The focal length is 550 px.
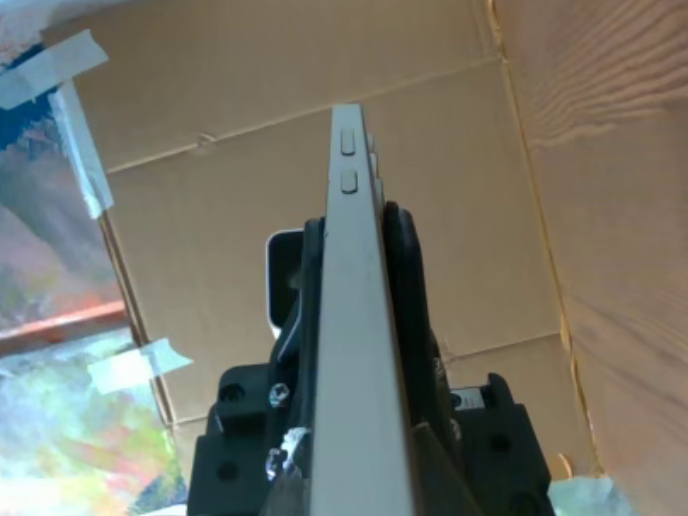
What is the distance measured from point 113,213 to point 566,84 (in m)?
0.623

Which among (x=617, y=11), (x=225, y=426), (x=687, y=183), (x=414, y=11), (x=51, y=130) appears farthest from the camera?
(x=51, y=130)

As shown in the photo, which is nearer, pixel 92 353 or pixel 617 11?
pixel 617 11

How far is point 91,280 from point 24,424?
0.264 meters

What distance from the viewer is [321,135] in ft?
2.495

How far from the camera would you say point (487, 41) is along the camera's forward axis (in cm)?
72.4

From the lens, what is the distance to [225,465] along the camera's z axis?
165 millimetres

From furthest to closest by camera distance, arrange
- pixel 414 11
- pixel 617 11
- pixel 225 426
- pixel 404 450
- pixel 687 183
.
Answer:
pixel 414 11 > pixel 617 11 > pixel 687 183 > pixel 225 426 > pixel 404 450

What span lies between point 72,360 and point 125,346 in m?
0.089

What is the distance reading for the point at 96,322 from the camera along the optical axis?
828mm

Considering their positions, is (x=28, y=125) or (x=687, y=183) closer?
(x=687, y=183)

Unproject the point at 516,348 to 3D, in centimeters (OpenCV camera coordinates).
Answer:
(24.3, 12.7, 77.0)

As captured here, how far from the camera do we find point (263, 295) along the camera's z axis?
79.6 cm

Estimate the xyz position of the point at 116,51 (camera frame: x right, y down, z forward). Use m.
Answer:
(-0.319, -0.289, 0.779)

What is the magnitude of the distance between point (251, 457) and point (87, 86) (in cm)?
77.2

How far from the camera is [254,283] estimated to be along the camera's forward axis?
0.795 meters

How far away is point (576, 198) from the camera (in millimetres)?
580

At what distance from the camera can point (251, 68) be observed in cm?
76.1

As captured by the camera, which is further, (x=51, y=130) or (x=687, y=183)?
(x=51, y=130)

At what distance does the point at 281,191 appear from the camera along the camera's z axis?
0.775 meters

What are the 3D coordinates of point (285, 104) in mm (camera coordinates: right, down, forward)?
(-80, -210, 761)

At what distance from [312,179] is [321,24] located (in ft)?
0.678

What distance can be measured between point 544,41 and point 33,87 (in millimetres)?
693
